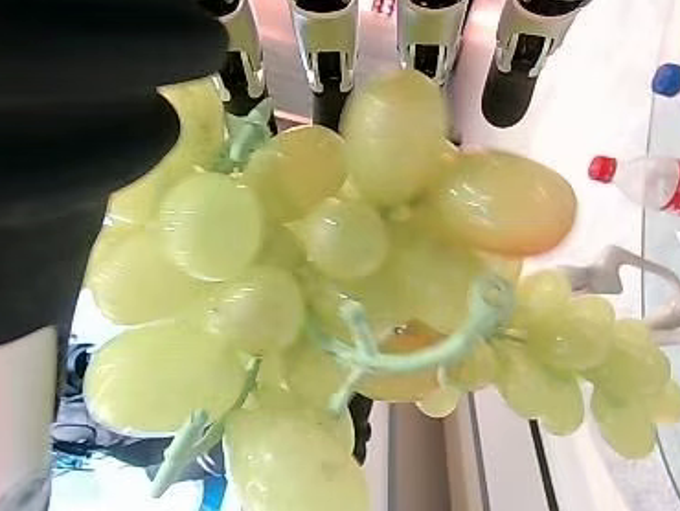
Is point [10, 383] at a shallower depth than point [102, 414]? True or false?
True.

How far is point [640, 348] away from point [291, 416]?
About 10.1 centimetres.

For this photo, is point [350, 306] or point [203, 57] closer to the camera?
Point [203, 57].

